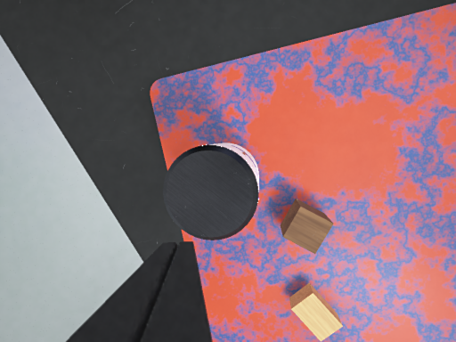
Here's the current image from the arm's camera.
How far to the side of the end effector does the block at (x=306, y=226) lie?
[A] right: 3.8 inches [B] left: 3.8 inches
A
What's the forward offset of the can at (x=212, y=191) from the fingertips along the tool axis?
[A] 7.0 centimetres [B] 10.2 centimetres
B
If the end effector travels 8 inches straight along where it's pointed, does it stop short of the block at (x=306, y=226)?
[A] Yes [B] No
B
